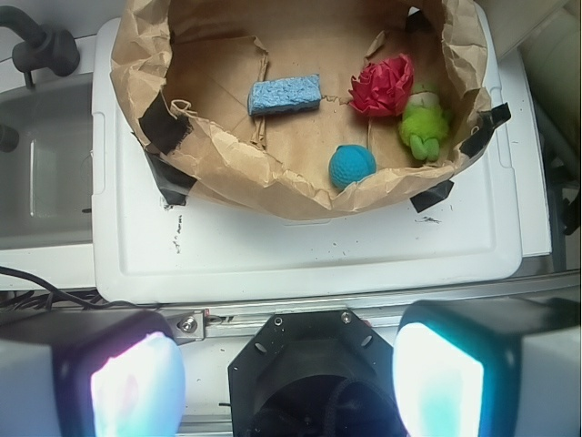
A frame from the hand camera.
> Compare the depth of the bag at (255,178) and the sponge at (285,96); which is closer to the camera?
the bag
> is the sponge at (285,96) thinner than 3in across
yes
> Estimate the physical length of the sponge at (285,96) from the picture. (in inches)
2.6in
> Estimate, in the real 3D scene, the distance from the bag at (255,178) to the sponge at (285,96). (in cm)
13.7cm
